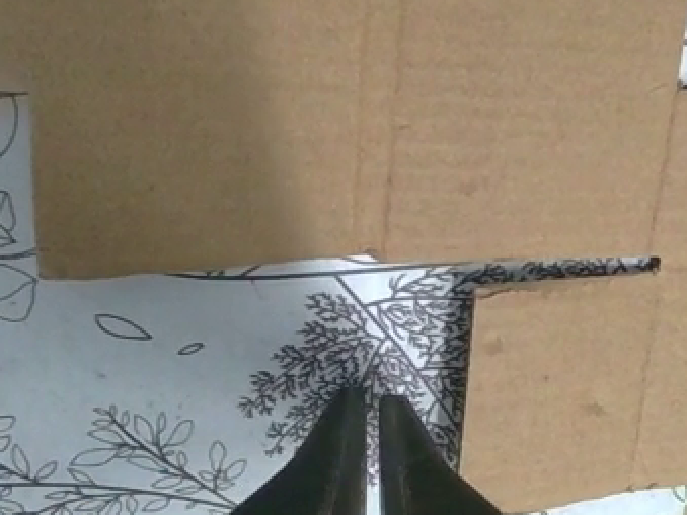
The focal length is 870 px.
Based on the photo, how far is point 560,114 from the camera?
0.465 feet

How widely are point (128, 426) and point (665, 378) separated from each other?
0.10 m

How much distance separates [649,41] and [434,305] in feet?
0.18

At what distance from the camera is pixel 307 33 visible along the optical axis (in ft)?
0.42

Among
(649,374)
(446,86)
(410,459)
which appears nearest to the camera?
(410,459)

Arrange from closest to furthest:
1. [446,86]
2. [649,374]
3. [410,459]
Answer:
1. [410,459]
2. [446,86]
3. [649,374]

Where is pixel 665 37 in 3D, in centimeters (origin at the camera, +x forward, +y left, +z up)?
(14.3, -5.4, 3.6)

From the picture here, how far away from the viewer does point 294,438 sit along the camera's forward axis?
0.497ft

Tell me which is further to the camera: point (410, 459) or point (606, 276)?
point (606, 276)

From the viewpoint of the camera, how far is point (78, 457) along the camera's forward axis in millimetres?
143

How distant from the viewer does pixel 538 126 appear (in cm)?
14.1

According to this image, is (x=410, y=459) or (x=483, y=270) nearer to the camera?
(x=410, y=459)

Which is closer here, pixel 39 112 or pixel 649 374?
pixel 39 112

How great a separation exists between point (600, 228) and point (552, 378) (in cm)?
2.8

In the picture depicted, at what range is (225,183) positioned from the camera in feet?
0.43

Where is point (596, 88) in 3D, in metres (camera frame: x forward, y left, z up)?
(0.142, -0.042, 0.028)

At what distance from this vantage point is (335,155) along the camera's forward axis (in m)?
0.13

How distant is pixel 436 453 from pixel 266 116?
5.5 centimetres

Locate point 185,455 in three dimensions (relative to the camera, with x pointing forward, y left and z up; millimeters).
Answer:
(148, 27, -34)

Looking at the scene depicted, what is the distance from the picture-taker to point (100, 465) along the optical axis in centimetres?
14.4

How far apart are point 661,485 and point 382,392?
66mm

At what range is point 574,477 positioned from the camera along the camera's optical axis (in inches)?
6.43

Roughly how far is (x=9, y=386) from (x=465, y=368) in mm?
75
